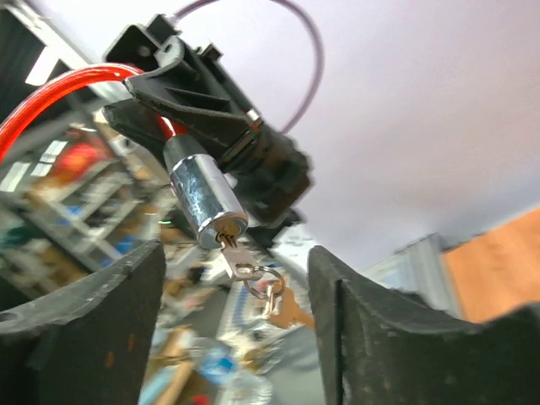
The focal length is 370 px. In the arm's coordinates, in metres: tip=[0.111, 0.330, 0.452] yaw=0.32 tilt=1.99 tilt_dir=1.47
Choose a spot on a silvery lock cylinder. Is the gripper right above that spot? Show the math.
Silvery lock cylinder: at (209, 204)
Spot straight below the gripper: (243, 256)
Offset right in the picture ≈ 0.002 m
Offset up in the picture ≈ 0.012 m
Picture right, in the arm's axes = (cos(yaw), sin(yaw)) = (cos(0.32), sin(0.32)) = (0.949, 0.315)
Picture up, in the arm's axes = (-sin(yaw), cos(yaw)) = (-0.315, 0.949)
Move = offset right × picture right + offset up × picture up = 0.002 × (0.949, 0.315) + 0.012 × (-0.315, 0.949) = (-0.002, 0.012) m
Target = tip + move = (0.111, 0.330) + (-0.002, 0.012) = (0.109, 0.342) m
Distance to move = √((-0.002)² + 0.012²) = 0.012 m
Lined up (within 0.02 m)? 0.012 < 0.02, so yes
